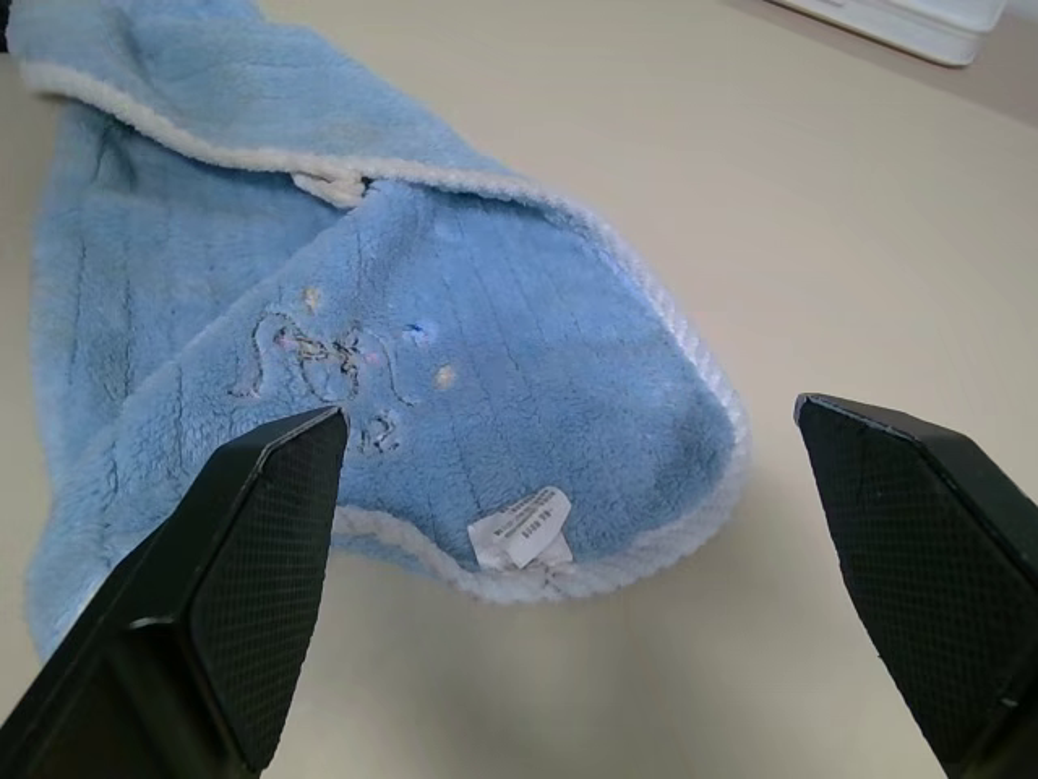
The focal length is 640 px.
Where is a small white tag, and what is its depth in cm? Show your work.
Pixel: (516, 536)
Edge pixels: (469, 533), (561, 524)
Size in pixels = √((561 − 469)² + (533 − 524)²) = 92 px
True size ≈ 2.2 cm
Distance from the camera = focal length × true size ÷ size in pixels = 640 × 2.2 ÷ 92 = 15.3 cm
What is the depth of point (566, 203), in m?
0.23
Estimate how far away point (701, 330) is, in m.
0.20
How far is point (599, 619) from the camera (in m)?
0.14
